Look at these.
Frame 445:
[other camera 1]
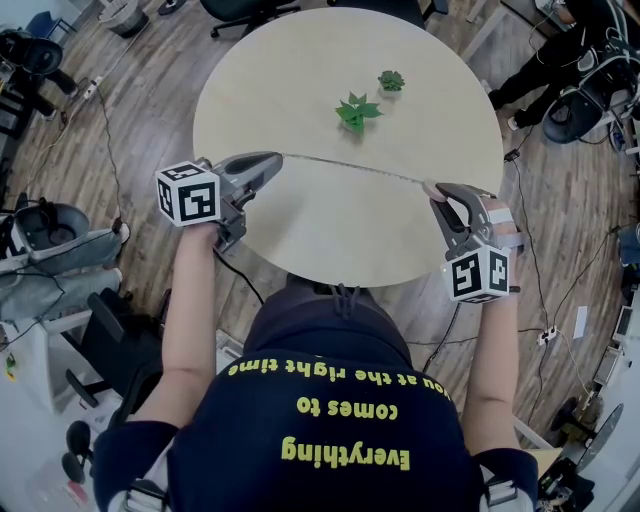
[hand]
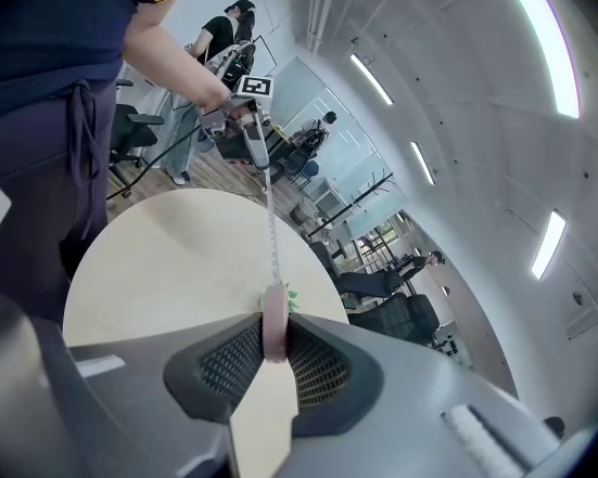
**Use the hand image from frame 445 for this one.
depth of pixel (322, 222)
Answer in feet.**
roughly 11.9 feet

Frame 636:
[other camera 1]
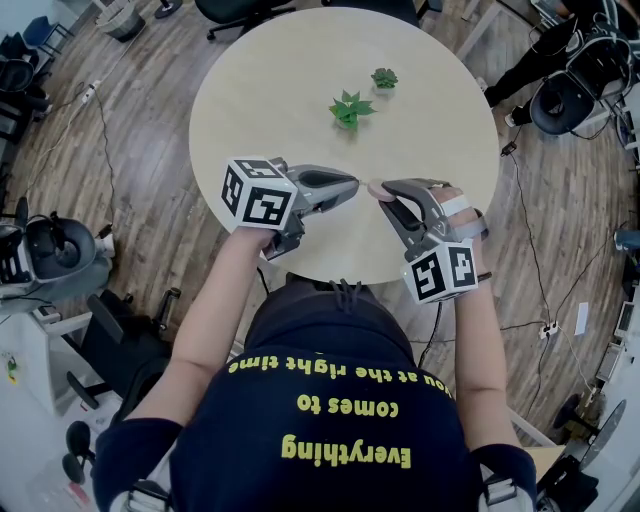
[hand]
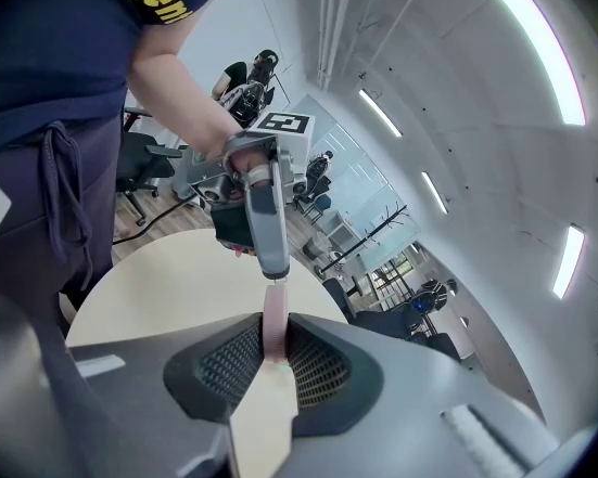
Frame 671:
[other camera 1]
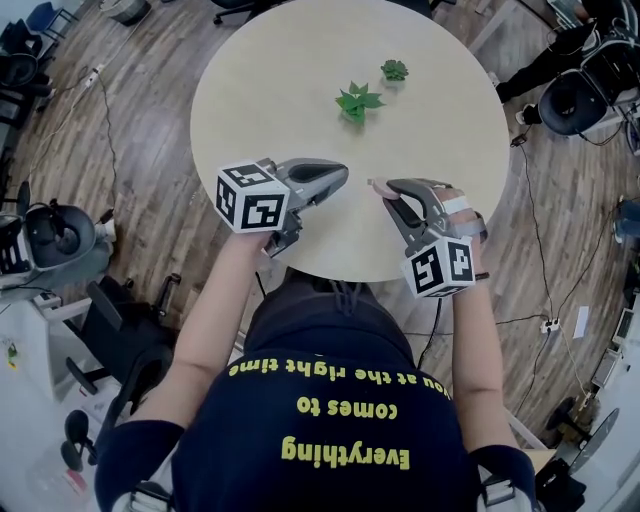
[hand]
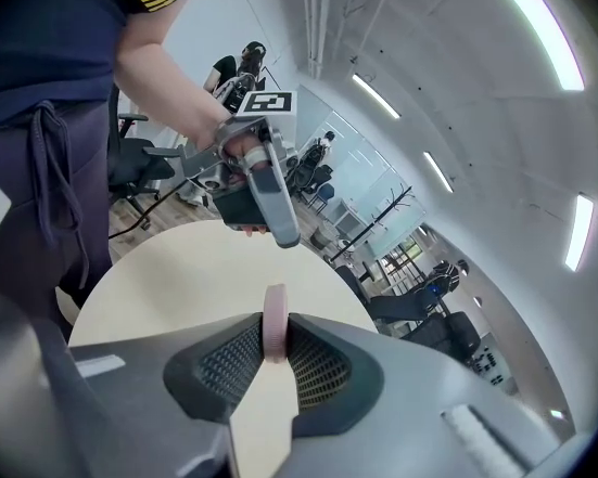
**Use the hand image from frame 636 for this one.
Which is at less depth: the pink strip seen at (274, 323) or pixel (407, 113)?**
the pink strip seen at (274, 323)

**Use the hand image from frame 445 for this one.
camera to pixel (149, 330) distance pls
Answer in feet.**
roughly 0.7 feet

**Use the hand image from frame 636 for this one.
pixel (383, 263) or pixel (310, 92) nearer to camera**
pixel (310, 92)

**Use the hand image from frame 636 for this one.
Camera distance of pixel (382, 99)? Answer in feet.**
roughly 9.9 feet

